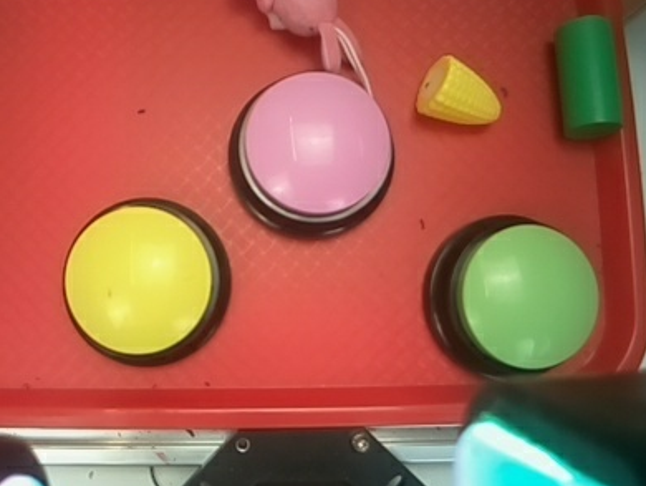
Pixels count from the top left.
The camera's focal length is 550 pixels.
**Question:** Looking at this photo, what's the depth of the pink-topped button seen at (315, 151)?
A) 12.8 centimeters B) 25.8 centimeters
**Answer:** B)

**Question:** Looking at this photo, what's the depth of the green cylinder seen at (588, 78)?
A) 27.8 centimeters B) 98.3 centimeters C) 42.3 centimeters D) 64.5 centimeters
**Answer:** A)

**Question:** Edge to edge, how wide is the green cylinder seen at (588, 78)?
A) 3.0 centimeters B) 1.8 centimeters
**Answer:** A)

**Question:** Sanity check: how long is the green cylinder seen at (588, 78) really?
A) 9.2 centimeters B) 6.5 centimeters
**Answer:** B)

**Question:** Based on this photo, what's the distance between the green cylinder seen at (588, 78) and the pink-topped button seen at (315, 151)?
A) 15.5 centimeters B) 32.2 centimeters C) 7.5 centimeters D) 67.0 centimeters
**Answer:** A)

